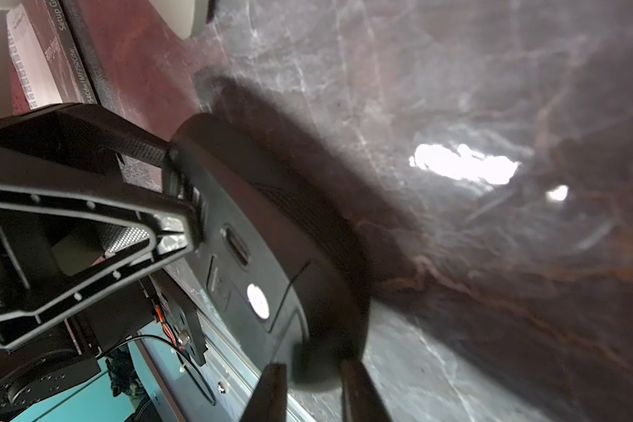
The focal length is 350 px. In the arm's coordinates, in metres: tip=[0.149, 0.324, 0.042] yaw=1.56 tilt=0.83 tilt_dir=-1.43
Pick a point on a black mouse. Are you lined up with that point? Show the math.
Black mouse: pixel (275, 255)
Where the gripper would land if it went straight down: (318, 375)
Gap right in the picture ~ -0.018 m
Gap up in the picture ~ 0.028 m
Picture right, in the arm's axes = (cos(yaw), sin(yaw)) = (cos(1.56), sin(1.56)) = (0.011, 1.000)
Picture up, in the arm's axes = (-sin(yaw), cos(yaw)) = (-1.000, 0.011)
Move = gap right * picture right + gap up * picture up = -0.018 * (0.011, 1.000) + 0.028 * (-1.000, 0.011) = (-0.028, -0.018) m
Target = tip + move = (0.149, 0.324) + (-0.028, -0.018) = (0.121, 0.306) m
Distance to move = sqrt((-0.028)**2 + (-0.018)**2) = 0.033 m
Lined up (within 0.02 m)? 0.033 >= 0.02, so no
